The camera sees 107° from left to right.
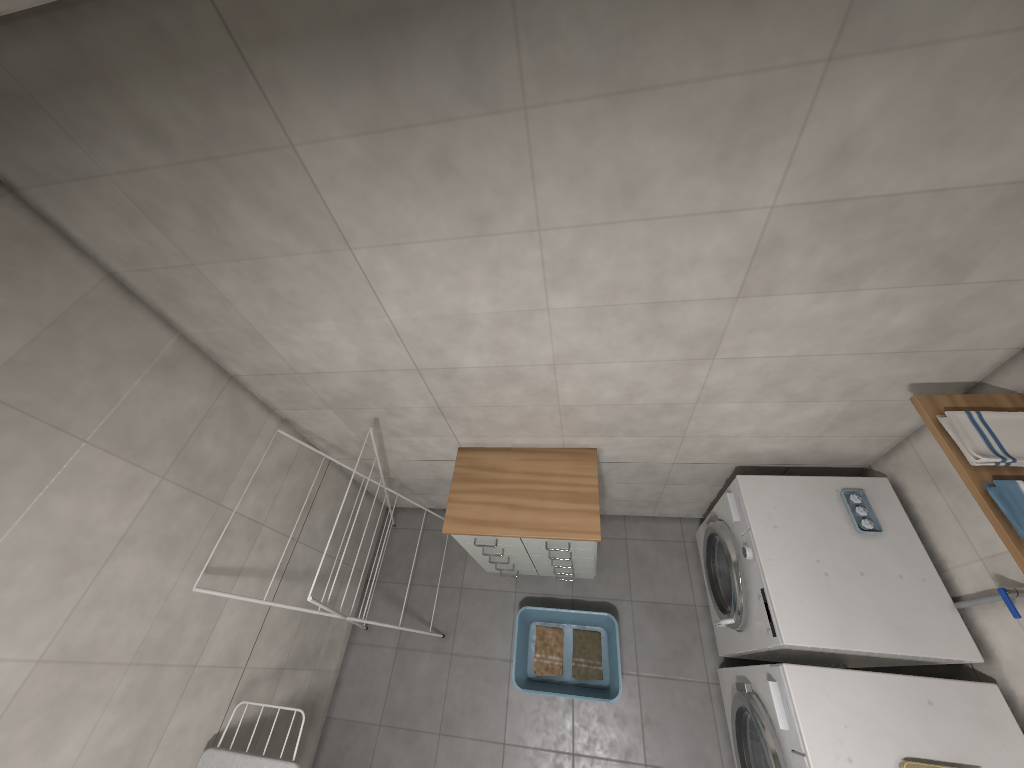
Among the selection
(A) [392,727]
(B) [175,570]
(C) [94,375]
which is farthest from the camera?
(A) [392,727]

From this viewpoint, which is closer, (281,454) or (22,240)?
(22,240)

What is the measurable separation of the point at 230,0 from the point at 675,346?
1.233 metres

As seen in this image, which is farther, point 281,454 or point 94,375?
point 281,454

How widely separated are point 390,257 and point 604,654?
216.7cm

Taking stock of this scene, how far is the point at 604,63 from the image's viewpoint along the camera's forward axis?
65.3 centimetres

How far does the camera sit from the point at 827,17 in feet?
1.920

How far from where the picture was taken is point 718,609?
1.763m

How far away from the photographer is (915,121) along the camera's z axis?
0.678 meters

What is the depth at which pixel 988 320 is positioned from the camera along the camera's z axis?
99.8cm

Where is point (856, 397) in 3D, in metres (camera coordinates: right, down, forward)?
(1.172, 0.046, 1.293)

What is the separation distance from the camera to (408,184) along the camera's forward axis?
2.789 feet

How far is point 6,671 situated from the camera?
0.921 metres

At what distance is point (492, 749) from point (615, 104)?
2.573 meters

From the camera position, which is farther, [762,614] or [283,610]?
[283,610]

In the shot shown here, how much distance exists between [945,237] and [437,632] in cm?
260.3

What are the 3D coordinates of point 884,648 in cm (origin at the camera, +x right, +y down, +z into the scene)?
(118.7, 84.3, 121.1)

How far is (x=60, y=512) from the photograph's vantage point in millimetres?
1024

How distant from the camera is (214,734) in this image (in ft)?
4.677

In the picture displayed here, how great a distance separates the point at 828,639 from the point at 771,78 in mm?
1599

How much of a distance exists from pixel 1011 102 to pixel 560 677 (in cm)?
246.5

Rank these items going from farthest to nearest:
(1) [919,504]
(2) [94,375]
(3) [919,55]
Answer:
(1) [919,504], (2) [94,375], (3) [919,55]

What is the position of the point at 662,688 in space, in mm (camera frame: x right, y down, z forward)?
(744, 1505, 1878)
